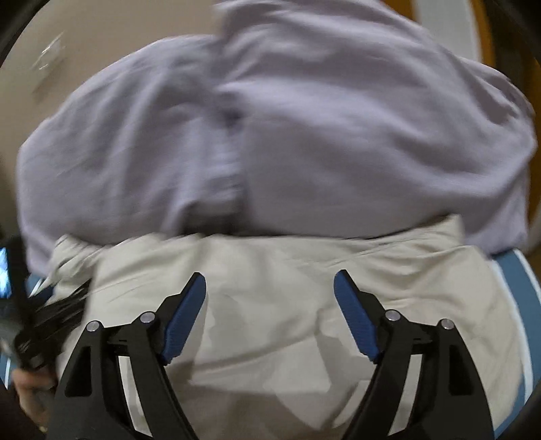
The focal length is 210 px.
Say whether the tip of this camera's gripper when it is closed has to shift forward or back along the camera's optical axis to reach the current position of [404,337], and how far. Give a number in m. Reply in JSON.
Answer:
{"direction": "back", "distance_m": 0.074}

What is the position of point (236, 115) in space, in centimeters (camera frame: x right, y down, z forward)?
(-3.5, -10.5, 19.2)

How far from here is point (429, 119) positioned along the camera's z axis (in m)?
0.131

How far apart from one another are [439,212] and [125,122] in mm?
356

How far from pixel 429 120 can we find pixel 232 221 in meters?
0.246

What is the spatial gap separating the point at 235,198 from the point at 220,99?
11.3 cm

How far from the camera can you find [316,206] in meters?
0.188

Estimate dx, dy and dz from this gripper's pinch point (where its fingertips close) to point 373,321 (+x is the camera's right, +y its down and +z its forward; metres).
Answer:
(0.040, 0.005, -0.060)

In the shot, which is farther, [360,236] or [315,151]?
[360,236]

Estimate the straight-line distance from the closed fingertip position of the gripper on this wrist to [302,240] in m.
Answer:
0.089

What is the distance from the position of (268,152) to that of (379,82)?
121mm

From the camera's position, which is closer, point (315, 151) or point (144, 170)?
point (315, 151)

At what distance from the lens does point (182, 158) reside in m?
0.204

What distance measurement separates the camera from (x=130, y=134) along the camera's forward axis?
0.589 ft

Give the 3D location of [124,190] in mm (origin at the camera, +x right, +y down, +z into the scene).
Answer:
(-170, -33, 199)

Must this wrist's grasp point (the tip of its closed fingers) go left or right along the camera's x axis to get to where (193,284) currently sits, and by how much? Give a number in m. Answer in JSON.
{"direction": "left", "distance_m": 0.042}

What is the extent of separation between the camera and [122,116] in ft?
0.571

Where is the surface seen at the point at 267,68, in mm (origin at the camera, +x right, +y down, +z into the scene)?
(-3, -142, 160)

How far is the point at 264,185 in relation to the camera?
196 mm

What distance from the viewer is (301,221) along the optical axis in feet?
0.667

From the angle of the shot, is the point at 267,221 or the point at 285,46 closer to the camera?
the point at 285,46

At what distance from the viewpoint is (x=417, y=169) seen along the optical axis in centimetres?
15.0

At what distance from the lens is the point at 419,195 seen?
6.15 inches

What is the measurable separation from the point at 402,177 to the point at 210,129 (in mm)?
199

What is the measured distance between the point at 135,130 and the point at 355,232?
0.257 metres
